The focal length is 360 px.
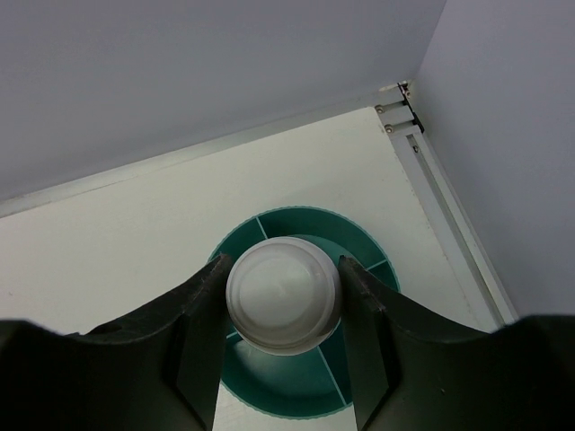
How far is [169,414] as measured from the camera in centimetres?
7.2

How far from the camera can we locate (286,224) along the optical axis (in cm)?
29.3

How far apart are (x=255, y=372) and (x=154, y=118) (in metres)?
0.268

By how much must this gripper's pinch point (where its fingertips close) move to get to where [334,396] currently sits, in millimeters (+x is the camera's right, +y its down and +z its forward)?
(38, 118, 119)

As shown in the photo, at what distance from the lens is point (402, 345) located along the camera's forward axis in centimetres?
6.3

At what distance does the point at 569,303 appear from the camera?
29.9cm

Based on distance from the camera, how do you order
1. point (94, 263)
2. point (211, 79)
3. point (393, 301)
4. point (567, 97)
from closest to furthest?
point (393, 301) < point (567, 97) < point (211, 79) < point (94, 263)

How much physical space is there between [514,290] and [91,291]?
1.407 ft

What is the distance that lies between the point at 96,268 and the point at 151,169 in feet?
0.405

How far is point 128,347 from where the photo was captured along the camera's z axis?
53mm

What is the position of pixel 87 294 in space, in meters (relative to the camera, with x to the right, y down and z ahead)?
(-0.199, 0.082, 0.356)

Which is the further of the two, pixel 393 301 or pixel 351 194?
pixel 351 194

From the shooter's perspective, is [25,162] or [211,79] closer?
[211,79]

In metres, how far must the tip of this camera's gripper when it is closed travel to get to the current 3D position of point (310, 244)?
0.027

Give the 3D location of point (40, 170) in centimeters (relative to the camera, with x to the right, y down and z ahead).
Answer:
(-26.9, -4.9, 38.7)

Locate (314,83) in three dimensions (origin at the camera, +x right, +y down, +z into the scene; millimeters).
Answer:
(34, -145, 392)

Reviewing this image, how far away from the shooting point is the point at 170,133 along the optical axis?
0.396 meters

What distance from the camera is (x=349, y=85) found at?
414 mm

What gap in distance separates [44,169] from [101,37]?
0.192 meters

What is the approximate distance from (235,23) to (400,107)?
0.233 meters

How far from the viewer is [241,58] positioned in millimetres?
330

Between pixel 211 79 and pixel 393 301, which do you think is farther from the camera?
pixel 211 79

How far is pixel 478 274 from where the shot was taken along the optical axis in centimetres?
36.0

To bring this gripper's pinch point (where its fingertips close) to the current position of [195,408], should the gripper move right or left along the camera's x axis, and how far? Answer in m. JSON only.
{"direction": "left", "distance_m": 0.022}

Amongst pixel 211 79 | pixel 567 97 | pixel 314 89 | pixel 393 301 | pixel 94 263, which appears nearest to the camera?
pixel 393 301

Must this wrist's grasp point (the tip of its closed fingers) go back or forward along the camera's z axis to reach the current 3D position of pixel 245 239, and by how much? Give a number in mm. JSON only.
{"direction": "forward", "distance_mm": 132}

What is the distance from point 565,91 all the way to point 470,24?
4.47 inches
